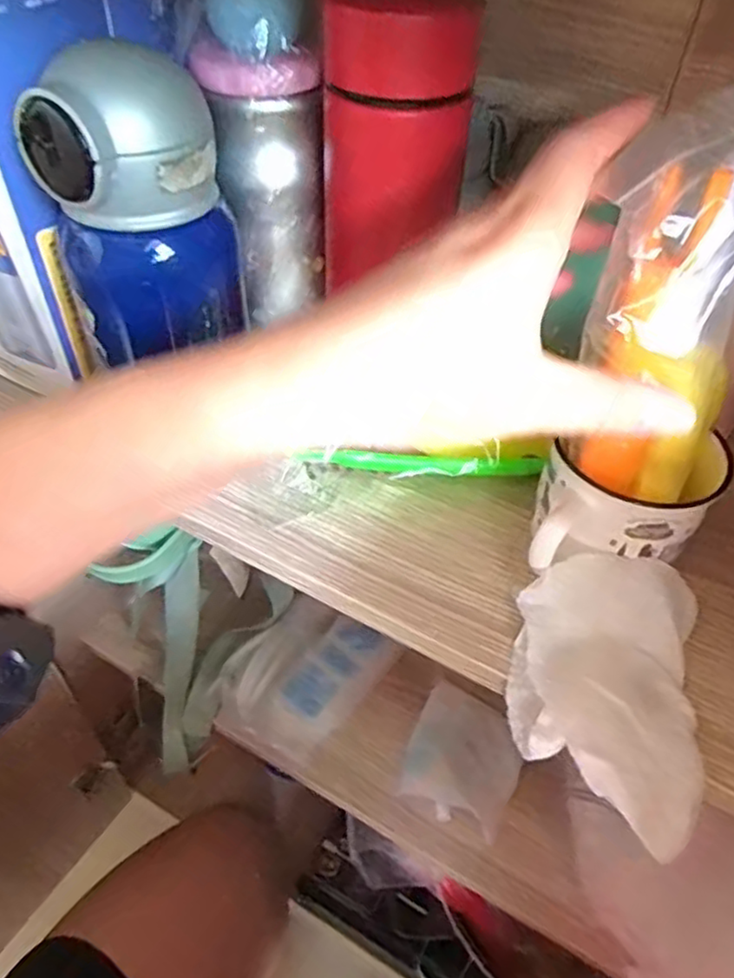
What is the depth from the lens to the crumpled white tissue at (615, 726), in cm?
26.4
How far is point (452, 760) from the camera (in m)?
0.48
